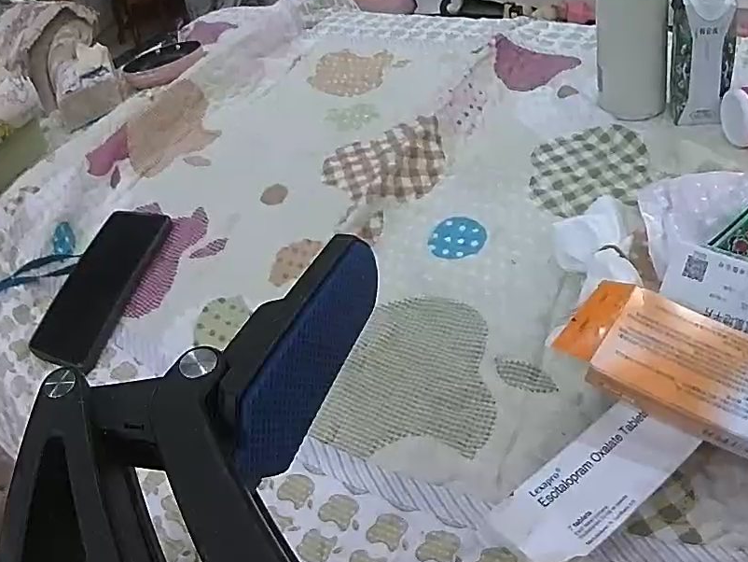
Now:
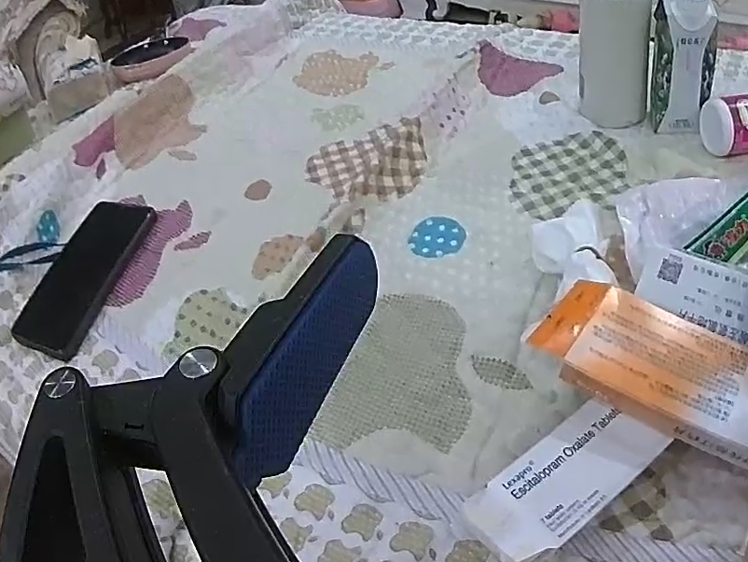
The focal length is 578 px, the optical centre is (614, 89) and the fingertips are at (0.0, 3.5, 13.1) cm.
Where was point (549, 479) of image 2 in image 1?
[576, 485]
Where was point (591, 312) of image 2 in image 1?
[616, 313]
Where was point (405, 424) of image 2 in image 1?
[429, 430]
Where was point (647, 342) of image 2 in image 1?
[673, 342]
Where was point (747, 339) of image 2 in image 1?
out of view
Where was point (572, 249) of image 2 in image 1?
[595, 248]
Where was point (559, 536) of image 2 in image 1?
[587, 543]
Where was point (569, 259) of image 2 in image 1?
[592, 258]
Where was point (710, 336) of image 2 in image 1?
[737, 335]
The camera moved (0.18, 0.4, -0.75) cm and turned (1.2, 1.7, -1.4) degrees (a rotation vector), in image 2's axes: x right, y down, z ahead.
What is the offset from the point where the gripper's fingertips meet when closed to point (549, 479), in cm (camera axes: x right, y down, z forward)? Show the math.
Match in image 1: (576, 485)
Lens distortion: too large to triangulate
Estimated depth ≈ 20.4 cm
Right of the camera ≈ -2.8 cm
Down from the camera ≈ 16.6 cm
From the fingertips = (right, down, depth) − fingertips = (-2.8, 16.6, 20.4) − (0.0, 3.5, 13.1) = (-2.8, 13.1, 7.3) cm
If I closed now, would that point be between the fingertips? no
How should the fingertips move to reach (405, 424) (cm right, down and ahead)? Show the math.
Match in image 1: (429, 430)
Lens distortion: significant, but it mostly cancels in the depth
Without the rotation = (429, 430) rotated by (-1.2, -1.7, 1.4) degrees = (399, 445)
Parallax in y = 445 − 424 = 21 px
Pixels from centre = 445 − 89 = 356 px
Depth = (focal length × move down − pixels from centre × move ahead) / parallax = (578 × 0.4 − 356 × (-0.75)) / 21 = (231.2 − (-267)) / 21 = 498.2 / 21 = 23.7 cm
Right of the camera ≈ -10.3 cm
Down from the camera ≈ 16.5 cm
From the fingertips = (right, down, depth) − fingertips = (-10.3, 16.5, 23.7) − (0.0, 3.5, 13.1) = (-10.3, 13.0, 10.6) cm
If I closed now, would that point be between the fingertips? no
